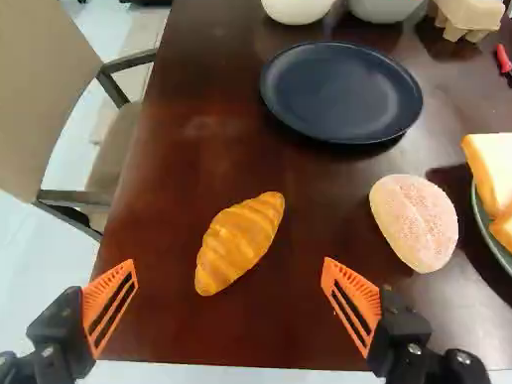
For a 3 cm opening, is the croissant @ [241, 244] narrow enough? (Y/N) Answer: N
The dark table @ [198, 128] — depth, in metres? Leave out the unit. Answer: 0.37
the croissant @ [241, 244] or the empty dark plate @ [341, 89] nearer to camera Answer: croissant
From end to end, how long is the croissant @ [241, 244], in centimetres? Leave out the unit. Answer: 13
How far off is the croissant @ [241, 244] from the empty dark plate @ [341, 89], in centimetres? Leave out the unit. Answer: 34
